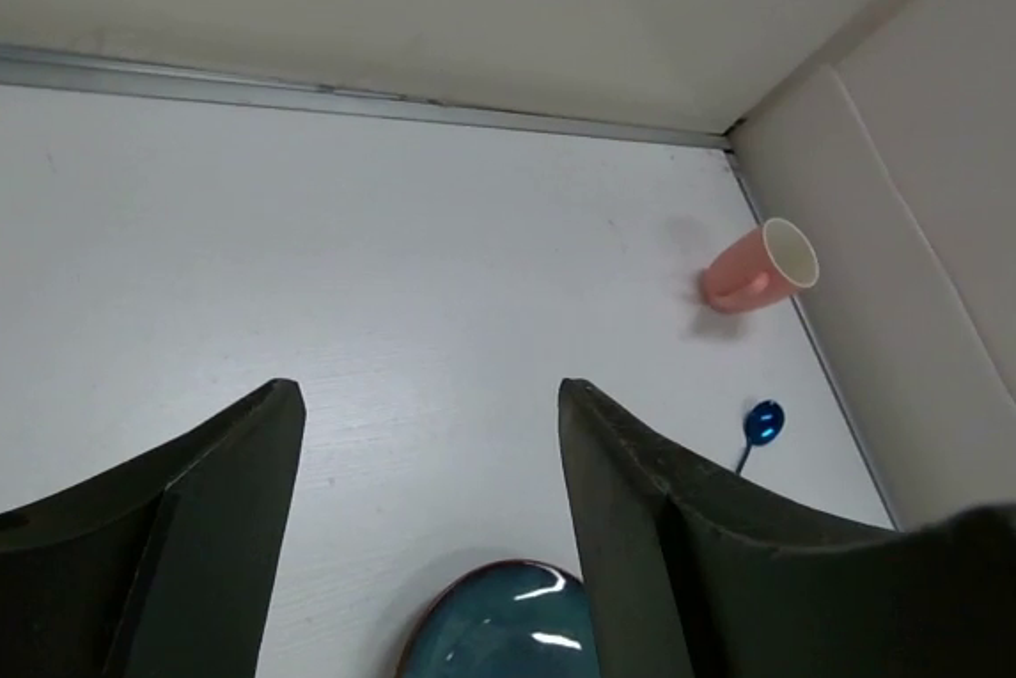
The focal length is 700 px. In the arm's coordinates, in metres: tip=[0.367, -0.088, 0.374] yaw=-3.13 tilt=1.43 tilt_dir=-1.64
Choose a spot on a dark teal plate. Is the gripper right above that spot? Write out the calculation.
Dark teal plate: at (502, 659)
Spot straight below the gripper: (182, 598)
Error right in the picture ≈ 0.223 m
Error up in the picture ≈ -0.030 m
Picture right, in the arm's axes = (cos(yaw), sin(yaw)) = (cos(-3.13), sin(-3.13)) = (-1.000, -0.012)
Picture up, in the arm's axes = (-sin(yaw), cos(yaw)) = (0.012, -1.000)
Move = error right × picture right + error up × picture up = 0.223 × (-1.000, -0.012) + (-0.030) × (0.012, -1.000) = (-0.223, 0.027) m
Goal = tip + move = (0.367, -0.088) + (-0.223, 0.027) = (0.144, -0.061) m
Distance to move = √((-0.223)² + 0.027²) = 0.225 m
Lined up (within 0.02 m)? 0.225 ≥ 0.02, so no
